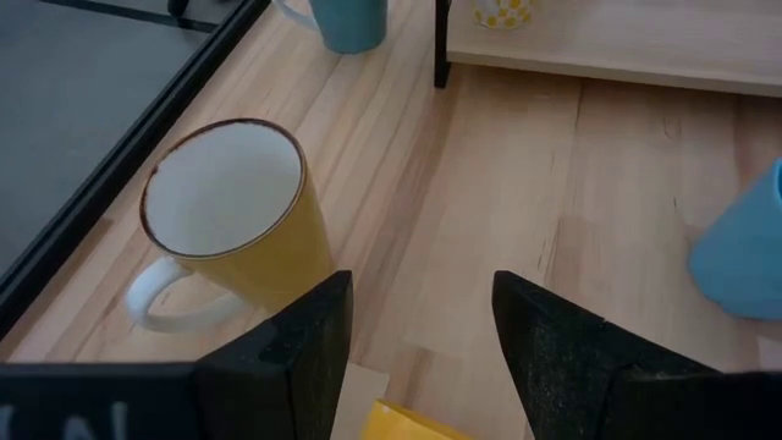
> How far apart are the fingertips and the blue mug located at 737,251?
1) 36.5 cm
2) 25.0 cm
2) 25.0 cm
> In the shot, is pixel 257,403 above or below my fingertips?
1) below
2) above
1) below
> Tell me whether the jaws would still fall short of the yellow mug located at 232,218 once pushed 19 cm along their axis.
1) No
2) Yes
1) No
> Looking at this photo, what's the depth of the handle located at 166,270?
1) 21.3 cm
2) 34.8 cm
1) 21.3 cm
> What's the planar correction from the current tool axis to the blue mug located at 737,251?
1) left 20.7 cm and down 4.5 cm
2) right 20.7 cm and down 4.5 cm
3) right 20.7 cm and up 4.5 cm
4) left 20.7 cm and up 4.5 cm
2) right 20.7 cm and down 4.5 cm
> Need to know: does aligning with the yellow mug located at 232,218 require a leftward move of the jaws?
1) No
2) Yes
2) Yes
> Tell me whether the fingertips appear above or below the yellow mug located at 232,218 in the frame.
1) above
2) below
2) below
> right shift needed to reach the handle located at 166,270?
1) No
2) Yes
1) No
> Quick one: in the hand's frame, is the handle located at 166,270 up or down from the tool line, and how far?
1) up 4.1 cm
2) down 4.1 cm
2) down 4.1 cm
